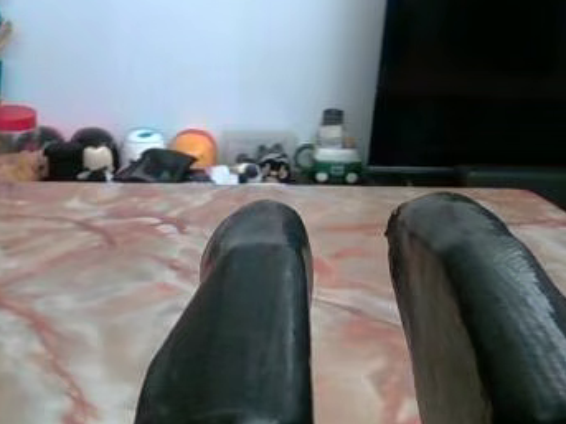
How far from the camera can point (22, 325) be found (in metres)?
0.509

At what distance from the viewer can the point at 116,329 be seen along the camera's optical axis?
20.19 inches

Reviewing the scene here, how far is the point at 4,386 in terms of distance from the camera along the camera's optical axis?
0.432 m

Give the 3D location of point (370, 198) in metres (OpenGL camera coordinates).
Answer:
(0.114, 0.015, -0.880)

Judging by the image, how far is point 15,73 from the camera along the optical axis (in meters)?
1.364

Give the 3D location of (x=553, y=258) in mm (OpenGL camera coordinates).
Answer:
(286, -50, -713)

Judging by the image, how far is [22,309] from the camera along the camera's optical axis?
53.5 cm

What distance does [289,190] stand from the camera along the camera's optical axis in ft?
2.923

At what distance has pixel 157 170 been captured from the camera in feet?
3.769

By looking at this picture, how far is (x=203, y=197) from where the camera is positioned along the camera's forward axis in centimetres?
84.2

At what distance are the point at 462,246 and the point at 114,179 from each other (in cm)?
111.1

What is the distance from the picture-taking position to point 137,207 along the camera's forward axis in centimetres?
79.3

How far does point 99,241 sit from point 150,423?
641mm

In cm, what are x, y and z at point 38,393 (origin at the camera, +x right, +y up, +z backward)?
(-16.1, -12.0, -42.7)
